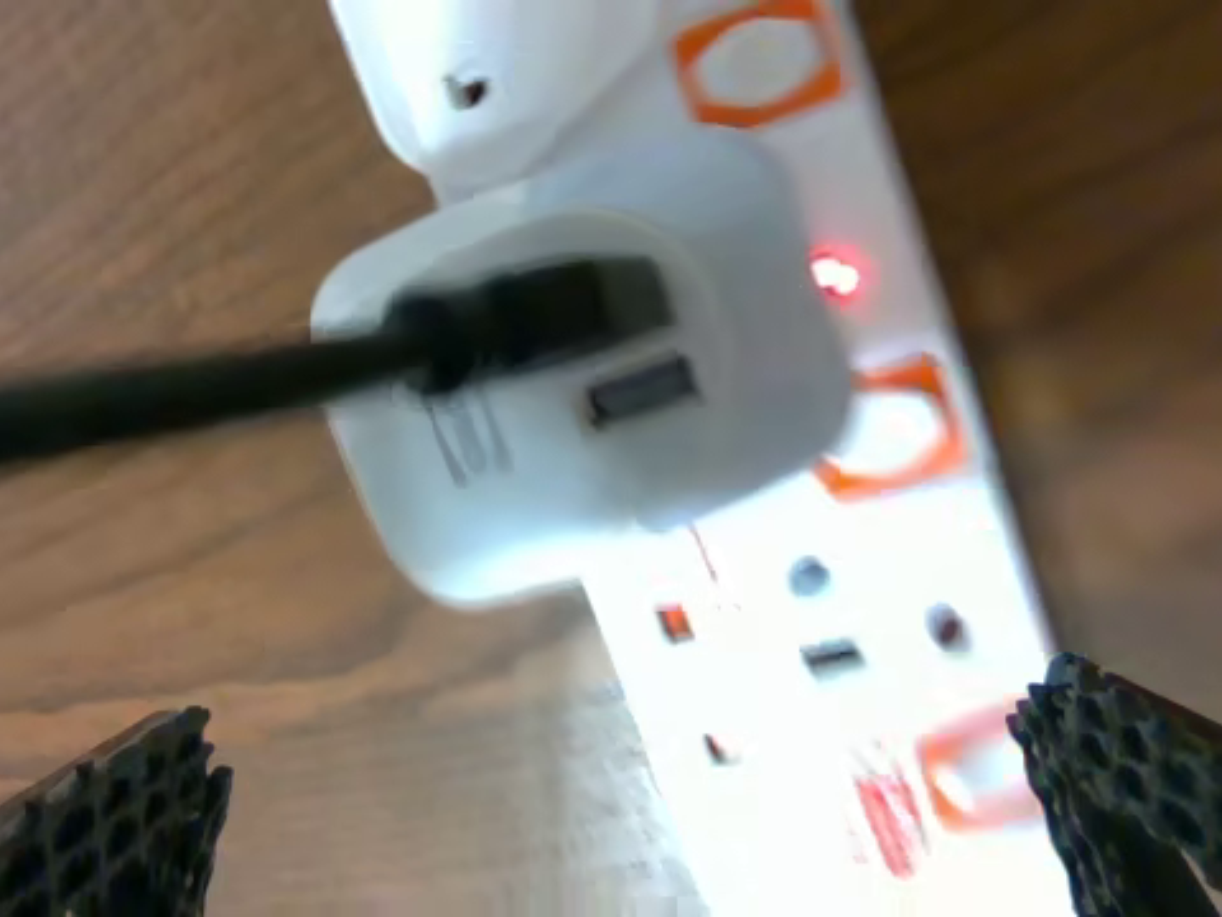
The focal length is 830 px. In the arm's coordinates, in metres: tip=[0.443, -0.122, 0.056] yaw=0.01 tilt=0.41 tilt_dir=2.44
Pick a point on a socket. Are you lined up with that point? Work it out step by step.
Socket: at (800, 625)
Spot straight below the gripper: (668, 628)
Offset right in the image ≈ 0.020 m
Offset up in the image ≈ 0.003 m
Image right, in the arm's axes = (cos(yaw), sin(yaw)) = (cos(0.01), sin(0.01)) = (1.000, 0.010)
Image up, in the arm's axes = (-sin(yaw), cos(yaw)) = (-0.010, 1.000)
Move = offset right × image right + offset up × image up = 0.020 × (1.000, 0.010) + 0.003 × (-0.010, 1.000) = (0.020, 0.003) m
Target = tip + move = (0.443, -0.122) + (0.020, 0.003) = (0.463, -0.119) m
Length of the move = √(0.020² + 0.003²) = 0.02022 m
Lined up (within 0.02 m)? 0.02022 ≥ 0.02, so no
